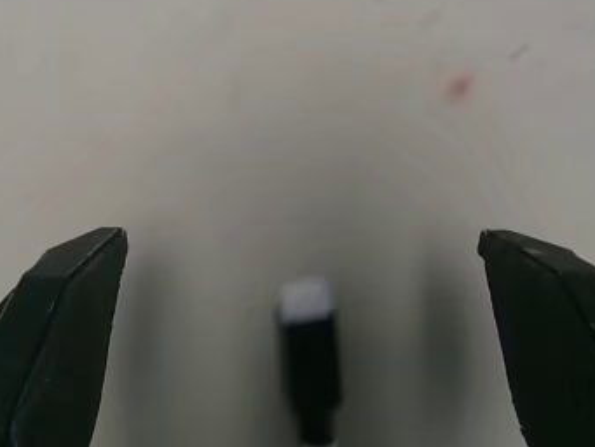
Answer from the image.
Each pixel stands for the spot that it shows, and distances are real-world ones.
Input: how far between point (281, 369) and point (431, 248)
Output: I get 0.047 m.
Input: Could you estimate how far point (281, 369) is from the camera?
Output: Point (281, 369) sits about 0.168 m away.
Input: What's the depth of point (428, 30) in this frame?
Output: 0.162 m, roughly.
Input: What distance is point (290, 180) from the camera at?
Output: Roughly 0.160 m from the viewpoint.
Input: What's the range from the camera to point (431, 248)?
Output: Around 0.173 m.
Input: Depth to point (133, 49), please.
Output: 0.145 m.
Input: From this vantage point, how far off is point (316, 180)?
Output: About 0.162 m.
